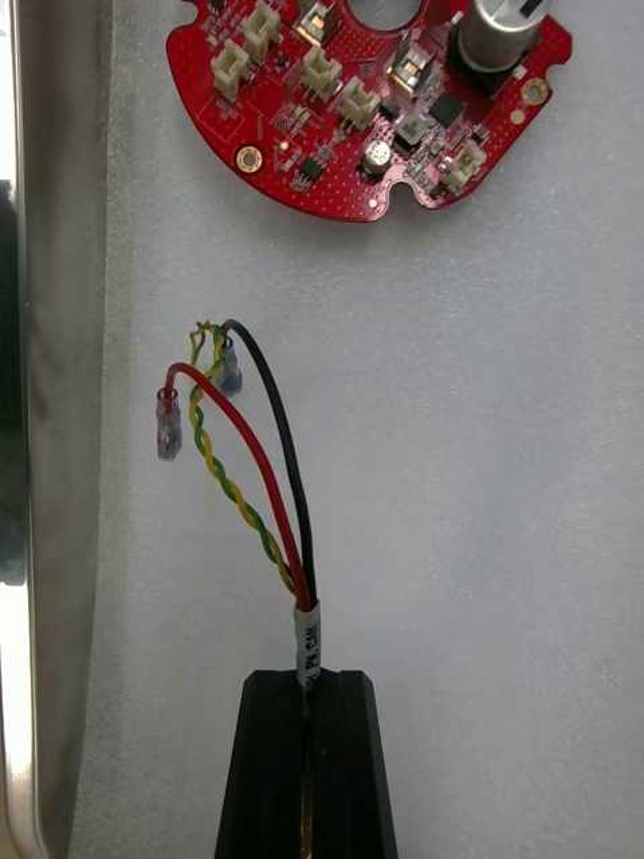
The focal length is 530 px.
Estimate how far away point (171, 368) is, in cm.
15.1
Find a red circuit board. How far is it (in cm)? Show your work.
Location: (334, 134)
Edge pixels: (187, 111), (540, 111)
Span in pixels = 540 − 187 = 353 px
Physical span ≈ 8.3 cm
Distance from the camera = focal length × physical span ÷ span in pixels = 530 × 8.3 ÷ 353 = 12.5 cm
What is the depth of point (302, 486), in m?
0.151
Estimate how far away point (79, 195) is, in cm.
13.8
